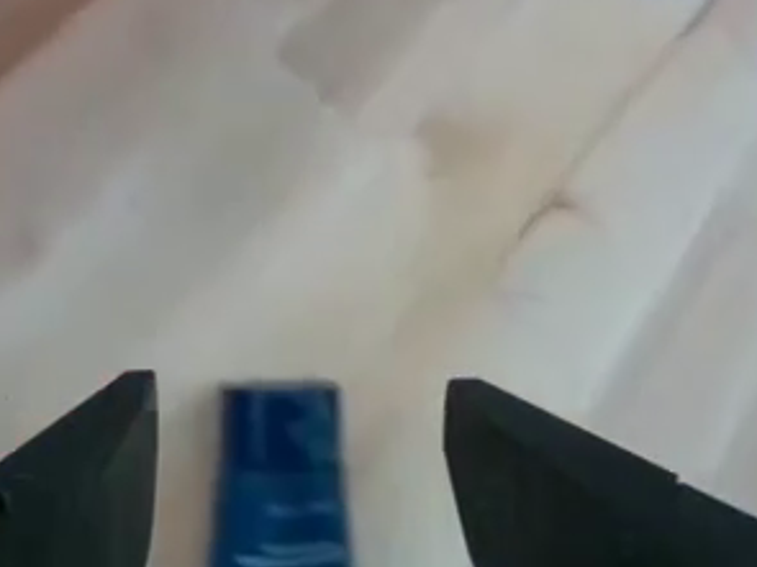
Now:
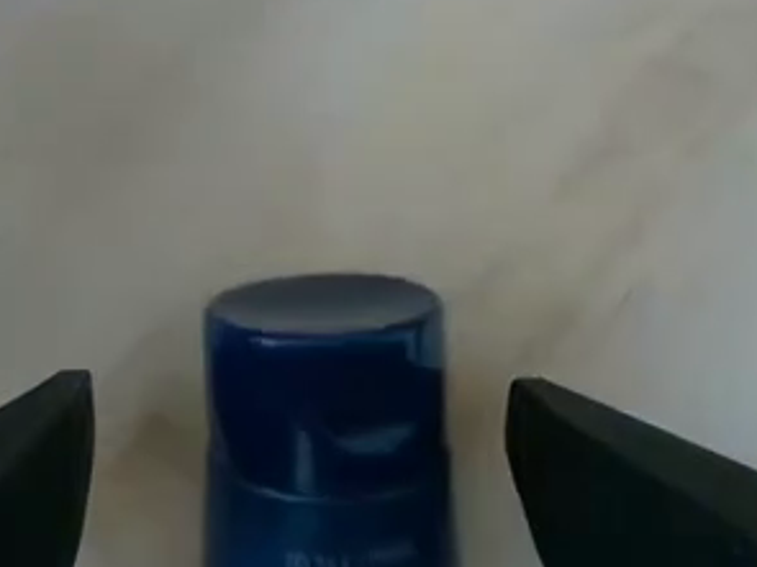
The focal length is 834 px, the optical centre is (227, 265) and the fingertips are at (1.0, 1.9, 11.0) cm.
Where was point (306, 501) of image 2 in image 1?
[277, 476]
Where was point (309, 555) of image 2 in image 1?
[277, 506]
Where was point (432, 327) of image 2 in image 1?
[337, 397]
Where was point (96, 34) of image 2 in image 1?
[152, 246]
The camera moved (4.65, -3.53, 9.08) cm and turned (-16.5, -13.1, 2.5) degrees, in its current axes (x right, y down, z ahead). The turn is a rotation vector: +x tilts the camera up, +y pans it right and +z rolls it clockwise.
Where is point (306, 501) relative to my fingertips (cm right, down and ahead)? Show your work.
In image 1: (277, 476)
Lens distortion: small
Corrected for the turn = (277, 476) rotated by (16.5, 13.1, -2.5) degrees = (475, 227)
Parallax in y = 227 − 501 = -274 px
Pixels from centre = 227 − 265 = -38 px
Depth = (focal length × move down − pixels from centre × move ahead) / parallax = (834 × (-3.53) − (-38) × 9.08) / (-274) = (-2944.02 − (-345.04)) / (-274) = -2598.98 / (-274) = 9.5 cm
Right of the camera = (x − centre x) × depth / focal length = (306 − 227) × 9.5 / 834 = 0.9 cm
Down from the camera = (y − centre y) × depth / focal length = (501 − 265) × 9.5 / 834 = 2.7 cm
From the fingertips = (right, down, depth) − fingertips = (0.9, 2.7, 9.5) − (1.0, 1.9, 11.0) = (-0.1, 0.8, -1.5) cm
Would closing now pinch that exact spot? yes
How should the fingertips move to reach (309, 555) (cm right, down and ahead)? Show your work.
In image 1: (277, 506)
Lens distortion: small
Corrected for the turn = (277, 506) rotated by (16.5, 13.1, -2.5) degrees = (475, 257)
Parallax in y = 257 − 555 = -298 px
Pixels from centre = 257 − 265 = -8 px
Depth = (focal length × move down − pixels from centre × move ahead) / parallax = (834 × (-3.53) − (-8) × 9.08) / (-298) = (-2944.02 − (-72.64)) / (-298) = -2871.38 / (-298) = 9.6 cm
Right of the camera = (x − centre x) × depth / focal length = (309 − 227) × 9.6 / 834 = 0.9 cm
Down from the camera = (y − centre y) × depth / focal length = (555 − 265) × 9.6 / 834 = 3.3 cm
From the fingertips = (right, down, depth) − fingertips = (0.9, 3.3, 9.6) − (1.0, 1.9, 11.0) = (-0.1, 1.4, -1.4) cm
Would closing now pinch that exact spot? yes
